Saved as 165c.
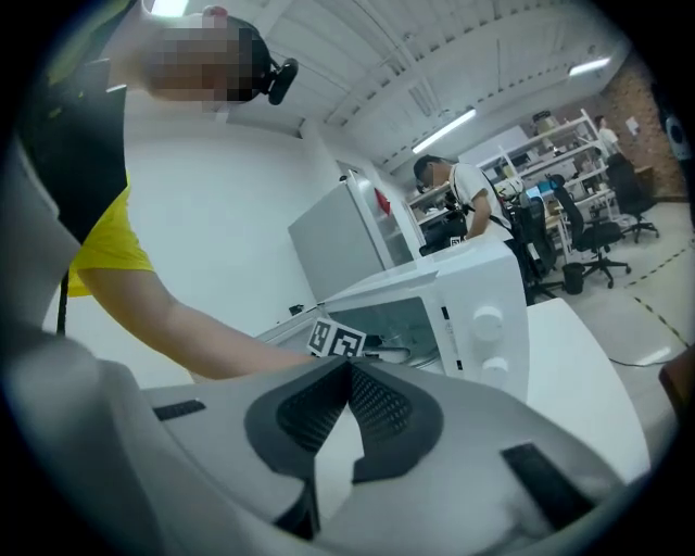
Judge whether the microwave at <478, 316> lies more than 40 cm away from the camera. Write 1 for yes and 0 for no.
0

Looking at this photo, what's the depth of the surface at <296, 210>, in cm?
About 124.5 cm from the camera.

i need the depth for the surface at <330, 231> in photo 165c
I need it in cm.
84.9 cm from the camera.

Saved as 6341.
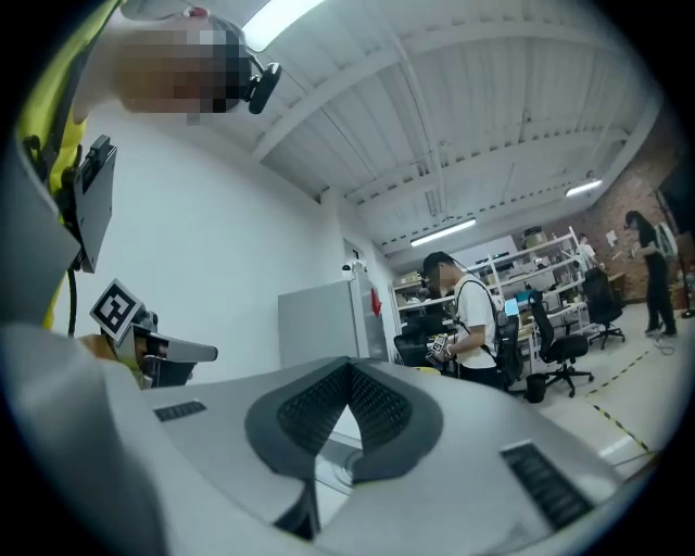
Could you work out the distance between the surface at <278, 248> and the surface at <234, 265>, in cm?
It's about 40.2 cm.

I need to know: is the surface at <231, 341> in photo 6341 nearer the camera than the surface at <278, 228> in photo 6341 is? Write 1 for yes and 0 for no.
1

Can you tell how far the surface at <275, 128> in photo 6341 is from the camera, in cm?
99.5 cm or so.

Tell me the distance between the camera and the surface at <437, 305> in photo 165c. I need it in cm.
I'd say 23.4 cm.

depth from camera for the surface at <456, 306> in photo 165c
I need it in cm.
18.5 cm from the camera.

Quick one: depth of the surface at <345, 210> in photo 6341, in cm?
202.6 cm or so.

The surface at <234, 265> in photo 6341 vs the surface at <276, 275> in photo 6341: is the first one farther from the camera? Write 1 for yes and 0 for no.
0

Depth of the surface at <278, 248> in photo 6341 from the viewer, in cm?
Approximately 124.3 cm.

